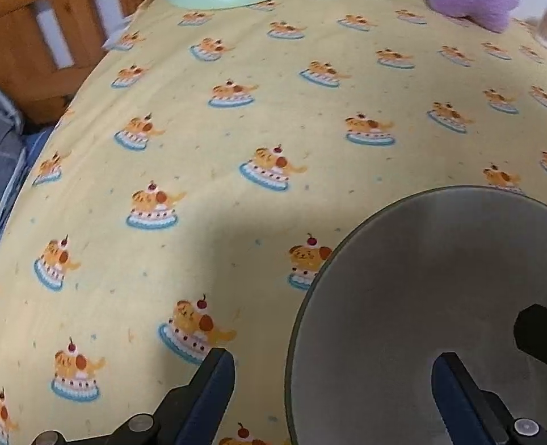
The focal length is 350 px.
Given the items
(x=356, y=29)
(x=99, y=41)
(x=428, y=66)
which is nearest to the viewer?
(x=428, y=66)

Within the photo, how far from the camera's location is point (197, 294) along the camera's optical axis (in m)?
0.194

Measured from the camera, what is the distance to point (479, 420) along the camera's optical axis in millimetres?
62

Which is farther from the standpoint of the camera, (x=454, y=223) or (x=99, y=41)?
(x=99, y=41)

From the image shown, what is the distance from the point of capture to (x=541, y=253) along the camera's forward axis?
4.04 inches

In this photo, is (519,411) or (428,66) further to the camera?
(428,66)

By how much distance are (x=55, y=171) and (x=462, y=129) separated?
0.338 metres

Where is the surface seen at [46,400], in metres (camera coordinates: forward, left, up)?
(0.161, 0.146, -0.100)

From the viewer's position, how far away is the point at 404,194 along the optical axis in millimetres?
224

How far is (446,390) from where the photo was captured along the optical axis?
0.272 feet

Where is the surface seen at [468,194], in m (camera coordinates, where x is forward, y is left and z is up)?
(0.107, -0.067, 0.011)

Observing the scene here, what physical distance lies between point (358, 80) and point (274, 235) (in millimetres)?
169

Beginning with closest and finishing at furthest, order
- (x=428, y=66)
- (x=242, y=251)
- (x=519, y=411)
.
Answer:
(x=519, y=411) → (x=242, y=251) → (x=428, y=66)

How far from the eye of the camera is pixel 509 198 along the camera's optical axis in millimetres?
103

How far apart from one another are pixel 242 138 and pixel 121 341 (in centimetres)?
15.8

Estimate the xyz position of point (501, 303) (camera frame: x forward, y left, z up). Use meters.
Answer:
(0.115, -0.091, -0.031)

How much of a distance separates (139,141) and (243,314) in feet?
0.519

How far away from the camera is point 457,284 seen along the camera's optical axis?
119mm

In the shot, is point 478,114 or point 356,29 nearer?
point 478,114

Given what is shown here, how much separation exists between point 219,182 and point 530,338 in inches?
7.78

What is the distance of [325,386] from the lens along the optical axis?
9.6cm

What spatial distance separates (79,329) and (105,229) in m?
0.067

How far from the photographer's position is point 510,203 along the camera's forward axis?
0.104 meters
